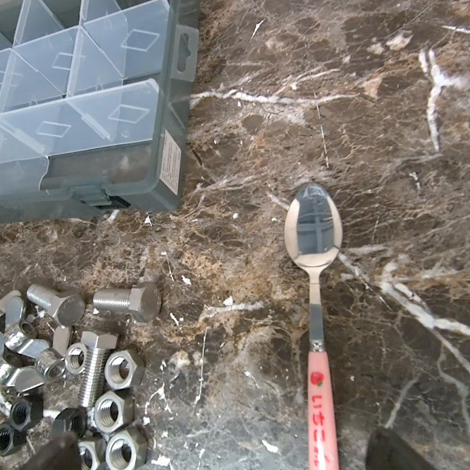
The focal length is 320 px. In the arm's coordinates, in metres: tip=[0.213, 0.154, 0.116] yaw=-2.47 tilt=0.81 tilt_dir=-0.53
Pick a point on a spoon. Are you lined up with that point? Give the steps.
Spoon: pixel (319, 378)
Spot straight below the gripper: (286, 404)
Offset right in the picture ≈ 0.021 m
Offset up in the picture ≈ 0.015 m
Picture right, in the arm's axes = (cos(yaw), sin(yaw)) = (cos(-2.47), sin(-2.47)) = (-0.783, -0.622)
Picture up, in the arm's axes = (-sin(yaw), cos(yaw)) = (0.622, -0.783)
Move = offset right × picture right + offset up × picture up = 0.021 × (-0.783, -0.622) + 0.015 × (0.622, -0.783) = (-0.007, -0.025) m
Goal = tip + move = (0.213, 0.154) + (-0.007, -0.025) = (0.206, 0.129) m
Distance to move = √((-0.007)² + (-0.025)²) = 0.026 m
Lined up (within 0.02 m)? 0.026 ≥ 0.02, so no
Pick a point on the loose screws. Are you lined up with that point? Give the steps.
Loose screws: pixel (125, 300)
Spot straight below the gripper: (286, 404)
Offset right in the picture ≈ -0.107 m
Offset up in the picture ≈ 0.062 m
Picture right, in the arm's axes = (cos(yaw), sin(yaw)) = (cos(-2.47), sin(-2.47)) = (-0.783, -0.622)
Picture up, in the arm's axes = (-sin(yaw), cos(yaw)) = (0.622, -0.783)
Move = offset right × picture right + offset up × picture up = -0.107 × (-0.783, -0.622) + 0.062 × (0.622, -0.783) = (0.122, 0.018) m
Goal = tip + move = (0.213, 0.154) + (0.122, 0.018) = (0.335, 0.172) m
Distance to move = √(0.122² + 0.018²) = 0.123 m
Lined up (within 0.02 m)? 0.123 ≥ 0.02, so no
